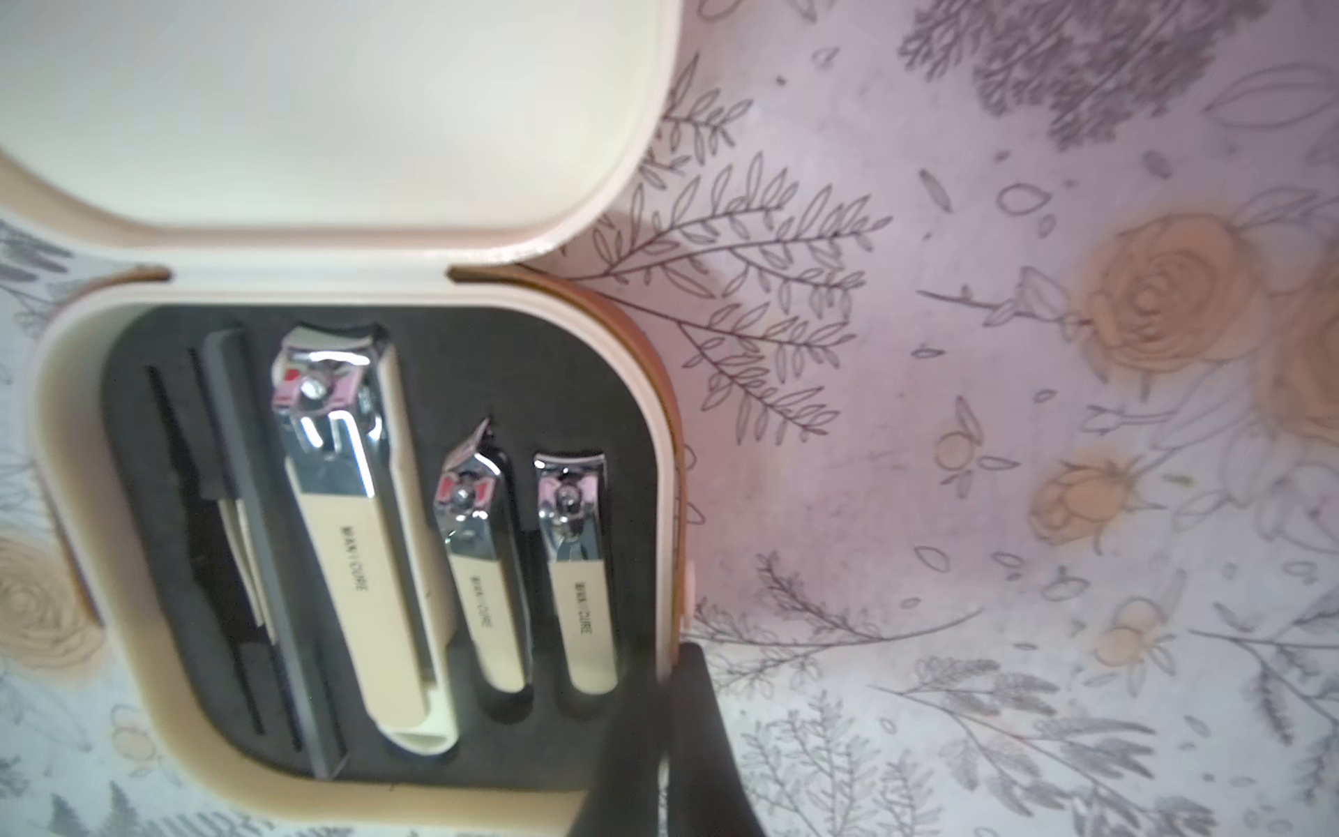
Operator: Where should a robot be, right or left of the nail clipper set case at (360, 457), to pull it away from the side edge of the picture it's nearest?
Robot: right
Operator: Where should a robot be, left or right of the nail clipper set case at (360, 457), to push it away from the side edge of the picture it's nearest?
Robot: left
